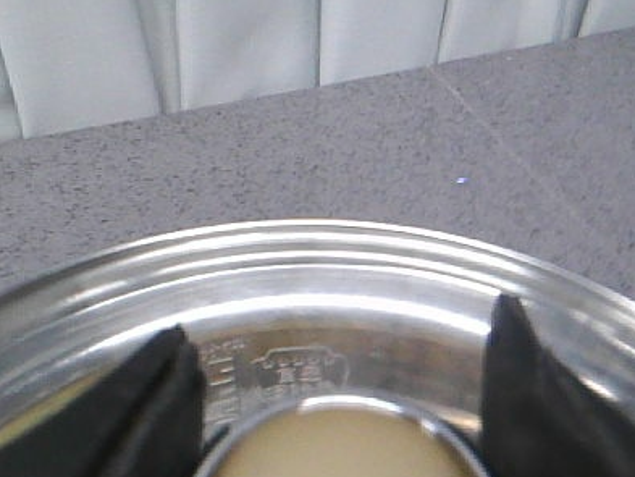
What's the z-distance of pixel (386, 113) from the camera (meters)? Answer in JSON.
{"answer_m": 0.514}
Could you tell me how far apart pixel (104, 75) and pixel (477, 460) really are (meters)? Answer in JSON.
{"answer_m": 0.416}
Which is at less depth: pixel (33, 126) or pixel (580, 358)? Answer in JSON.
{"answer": "pixel (580, 358)"}
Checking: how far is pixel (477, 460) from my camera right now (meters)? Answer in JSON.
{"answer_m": 0.102}
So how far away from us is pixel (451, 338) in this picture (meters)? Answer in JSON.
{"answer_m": 0.203}
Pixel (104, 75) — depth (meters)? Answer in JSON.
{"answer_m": 0.471}
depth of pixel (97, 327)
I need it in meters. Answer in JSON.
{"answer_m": 0.200}
